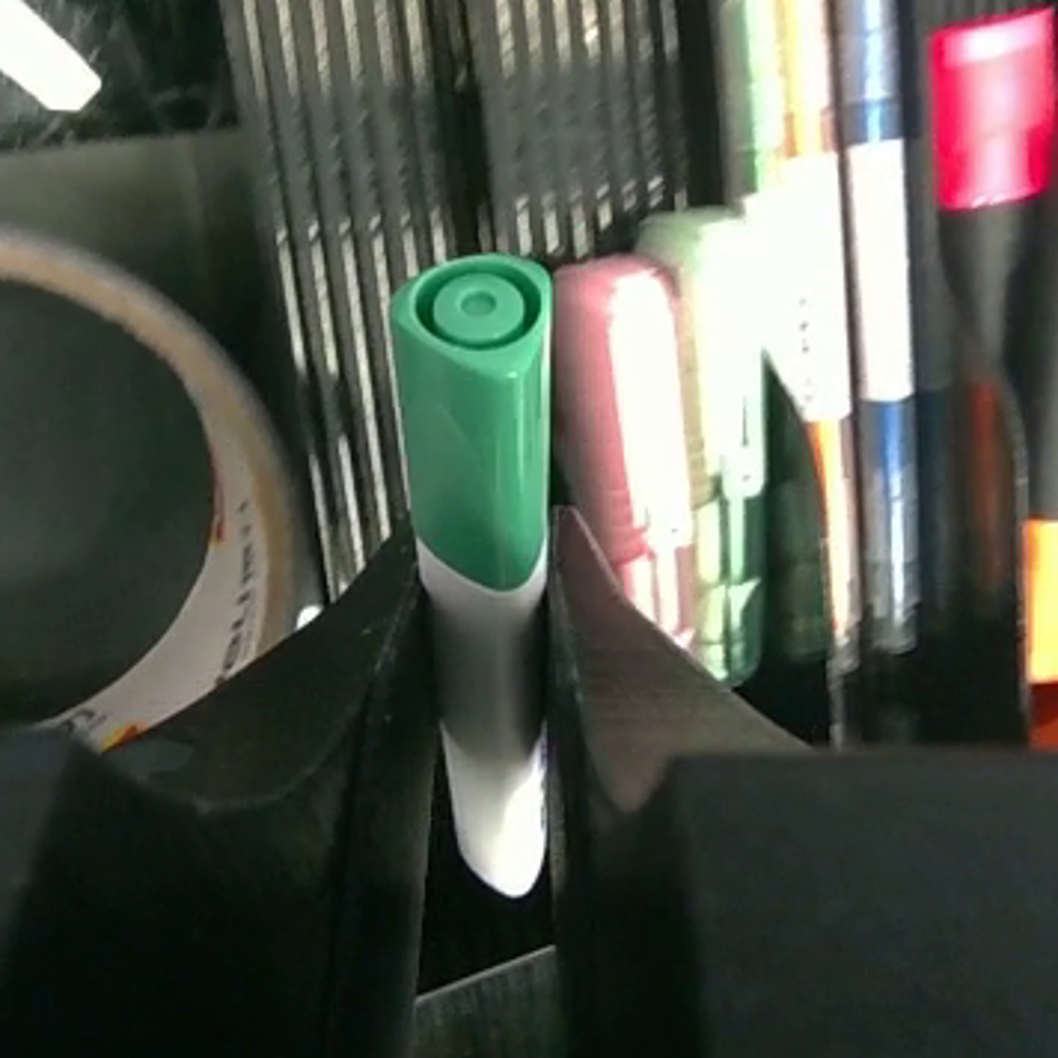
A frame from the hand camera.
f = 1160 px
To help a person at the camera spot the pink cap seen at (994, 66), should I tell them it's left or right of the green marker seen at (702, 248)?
right
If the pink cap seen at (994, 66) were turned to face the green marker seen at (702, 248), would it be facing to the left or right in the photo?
left
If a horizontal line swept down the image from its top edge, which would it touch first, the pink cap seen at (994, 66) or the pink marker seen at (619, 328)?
the pink cap
